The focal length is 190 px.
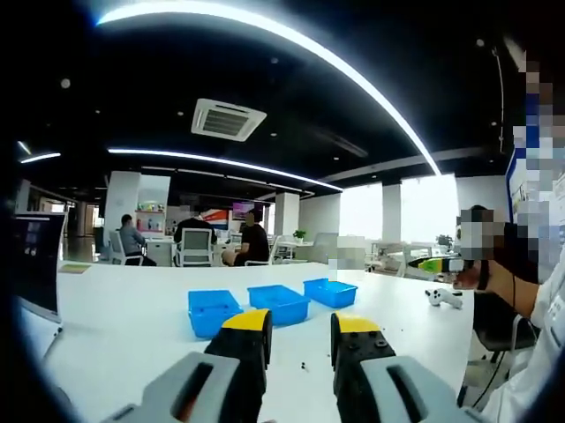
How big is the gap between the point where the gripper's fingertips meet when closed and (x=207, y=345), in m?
0.293

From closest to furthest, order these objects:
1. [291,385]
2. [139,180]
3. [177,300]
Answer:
[291,385]
[177,300]
[139,180]

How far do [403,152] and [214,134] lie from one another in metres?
3.699

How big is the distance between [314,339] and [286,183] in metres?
5.226

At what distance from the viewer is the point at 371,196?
4.848 meters

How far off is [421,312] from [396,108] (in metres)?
2.379

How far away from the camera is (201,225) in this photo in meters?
2.452

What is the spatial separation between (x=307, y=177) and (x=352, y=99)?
3031 millimetres

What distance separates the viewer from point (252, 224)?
2469mm

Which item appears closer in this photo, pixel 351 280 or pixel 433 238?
pixel 351 280

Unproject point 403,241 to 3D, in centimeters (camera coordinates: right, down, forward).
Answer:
(277.0, 34.9, 427.0)

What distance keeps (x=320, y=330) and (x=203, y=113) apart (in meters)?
2.574

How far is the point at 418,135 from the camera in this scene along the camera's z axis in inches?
87.39

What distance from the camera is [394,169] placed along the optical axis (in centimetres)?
413.6

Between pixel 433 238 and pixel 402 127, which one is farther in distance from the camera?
pixel 433 238

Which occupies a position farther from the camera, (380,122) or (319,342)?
(380,122)

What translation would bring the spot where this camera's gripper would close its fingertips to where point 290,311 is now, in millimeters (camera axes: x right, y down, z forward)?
(-13, 154, 304)

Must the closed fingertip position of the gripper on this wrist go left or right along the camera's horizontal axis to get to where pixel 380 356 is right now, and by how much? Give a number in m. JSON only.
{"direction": "right", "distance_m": 0.037}

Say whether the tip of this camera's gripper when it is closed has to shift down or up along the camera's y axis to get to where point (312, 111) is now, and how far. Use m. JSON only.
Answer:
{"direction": "up", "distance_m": 1.733}

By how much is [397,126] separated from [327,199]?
333.1 cm

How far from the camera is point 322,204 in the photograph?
222.01 inches

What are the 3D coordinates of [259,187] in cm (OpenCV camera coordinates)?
(-109.2, -124.7, 547.7)

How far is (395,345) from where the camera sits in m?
0.295

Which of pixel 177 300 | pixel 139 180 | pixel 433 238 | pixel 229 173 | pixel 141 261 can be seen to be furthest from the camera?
pixel 229 173

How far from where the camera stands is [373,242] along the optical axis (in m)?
4.602

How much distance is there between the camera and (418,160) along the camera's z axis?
329.6cm

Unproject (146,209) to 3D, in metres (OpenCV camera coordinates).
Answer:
(-3.040, -0.393, 2.890)
